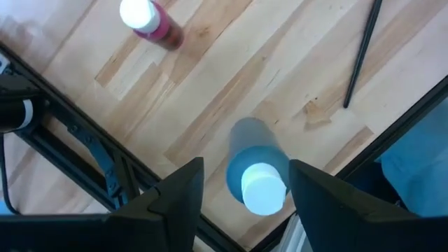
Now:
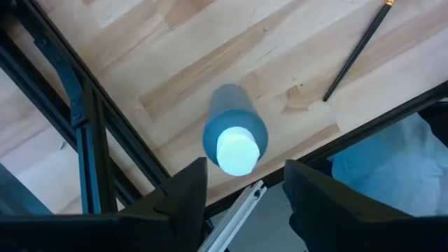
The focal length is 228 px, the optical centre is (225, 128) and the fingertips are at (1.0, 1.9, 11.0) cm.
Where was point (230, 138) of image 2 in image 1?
[252, 177]
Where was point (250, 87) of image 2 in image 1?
[266, 114]
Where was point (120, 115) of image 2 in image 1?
[150, 174]
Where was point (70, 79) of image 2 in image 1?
[101, 154]
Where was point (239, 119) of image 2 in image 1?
[258, 155]
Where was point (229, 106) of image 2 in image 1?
[247, 142]
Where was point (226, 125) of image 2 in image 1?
[247, 164]
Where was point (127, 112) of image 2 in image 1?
[156, 168]
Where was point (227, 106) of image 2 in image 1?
[244, 143]
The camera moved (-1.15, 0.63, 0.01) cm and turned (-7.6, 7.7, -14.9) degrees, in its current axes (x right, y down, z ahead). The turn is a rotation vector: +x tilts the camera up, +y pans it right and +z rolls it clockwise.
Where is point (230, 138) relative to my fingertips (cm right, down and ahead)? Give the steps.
Same point in image 1: (252, 177)
Lens distortion: small
Without the rotation = (252, 177) rotated by (7.6, -7.7, 14.9) degrees = (212, 147)
Shift in x = 212 - 230 = -18 px
Pixels from centre = 212 - 225 = -13 px
Depth = (focal length · move right - pixels from centre · move ahead) / shift = (228 · (-1.15) - (-13) · 0.01) / (-18) = (-262.2 - (-0.13)) / (-18) = -262.07 / (-18) = 14.6 cm
Right of the camera = (x - centre x) · depth / focal length = (230 - 225) · 14.6 / 228 = 0.3 cm
Down from the camera = (y - centre y) · depth / focal length = (138 - 128) · 14.6 / 228 = 0.6 cm
Offset = (right, down, depth) - fingertips = (0.3, 0.6, 14.6) - (1.0, 1.9, 11.0) = (-0.7, -1.3, 3.6) cm
Between the fingers? no
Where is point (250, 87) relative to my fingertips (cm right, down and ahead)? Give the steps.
Same point in image 1: (266, 114)
Lens distortion: small
Without the rotation = (266, 114) rotated by (7.6, -7.7, 14.9) degrees = (242, 91)
Shift in x = 242 - 250 = -8 px, too small to triangulate
Estimated depth ≈ 29.0 cm
Right of the camera = (x - centre x) · depth / focal length = (250 - 225) · 29.0 / 228 = 3.2 cm
Down from the camera = (y - centre y) · depth / focal length = (87 - 128) · 29.0 / 228 = -5.2 cm
Offset = (right, down, depth) - fingertips = (3.2, -5.2, 29.0) - (1.0, 1.9, 11.0) = (2.2, -7.1, 18.0) cm
Between the fingers? no
